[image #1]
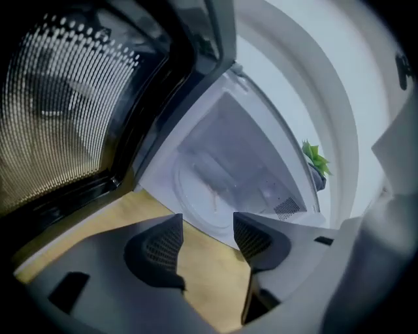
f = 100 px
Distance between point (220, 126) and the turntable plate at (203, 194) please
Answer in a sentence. The straight-line distance between point (220, 126) and the turntable plate at (203, 194) is 10.0 inches.
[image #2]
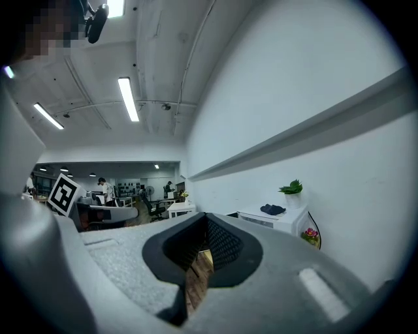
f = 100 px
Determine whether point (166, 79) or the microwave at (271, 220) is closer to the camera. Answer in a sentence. Between point (166, 79) and the microwave at (271, 220), the one more in the foreground is the microwave at (271, 220).
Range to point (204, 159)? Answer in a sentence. As far as I can tell, point (204, 159) is 68.9 inches from the camera.
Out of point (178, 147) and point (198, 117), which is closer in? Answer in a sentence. Measured from the camera, the closer of point (178, 147) and point (198, 117) is point (198, 117).
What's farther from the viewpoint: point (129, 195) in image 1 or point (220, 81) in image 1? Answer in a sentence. Comparing how far point (129, 195) in image 1 and point (220, 81) in image 1 are from the camera, the farther is point (129, 195) in image 1.
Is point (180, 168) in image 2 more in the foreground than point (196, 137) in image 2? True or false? False
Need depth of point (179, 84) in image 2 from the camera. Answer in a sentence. Point (179, 84) in image 2 has a depth from the camera of 64.6 inches.
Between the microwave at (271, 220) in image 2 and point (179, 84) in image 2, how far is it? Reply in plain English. Straight-line distance, point (179, 84) in image 2 to the microwave at (271, 220) in image 2: 96.5 inches.
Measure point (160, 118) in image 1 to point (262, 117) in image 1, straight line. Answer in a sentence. The estimated distance from point (262, 117) in image 1 to point (160, 118) in image 1 is 4.5 inches.
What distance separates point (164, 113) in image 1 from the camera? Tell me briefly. The depth at point (164, 113) in image 1 is 3.1 inches.
